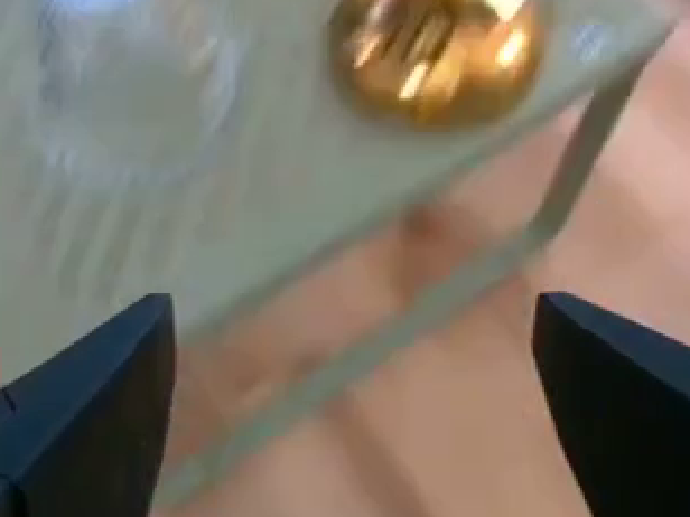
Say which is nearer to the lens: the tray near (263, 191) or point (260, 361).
the tray near (263, 191)
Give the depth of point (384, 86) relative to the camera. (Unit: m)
0.217 meters
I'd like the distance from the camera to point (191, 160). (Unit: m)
0.215 meters
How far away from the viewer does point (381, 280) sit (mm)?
367 millimeters
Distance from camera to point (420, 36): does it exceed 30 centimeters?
nope
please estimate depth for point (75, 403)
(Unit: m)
0.070 meters
